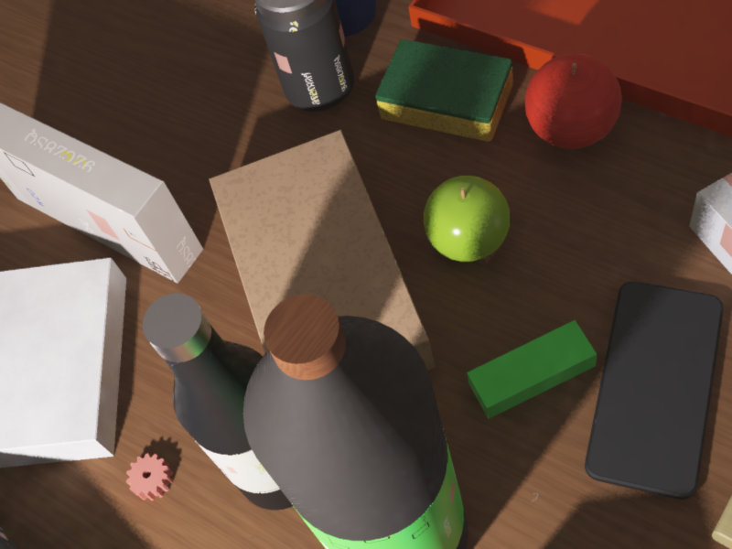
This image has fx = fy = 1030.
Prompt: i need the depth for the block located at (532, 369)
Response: ~68.8 cm

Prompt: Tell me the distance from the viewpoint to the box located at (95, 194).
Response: ~71.8 cm

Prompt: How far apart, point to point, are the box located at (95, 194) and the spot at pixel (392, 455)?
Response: ~36.5 cm

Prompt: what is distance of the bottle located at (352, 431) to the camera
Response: ~42.9 cm

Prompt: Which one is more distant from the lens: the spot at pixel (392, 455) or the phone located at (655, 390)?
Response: The phone located at (655, 390)

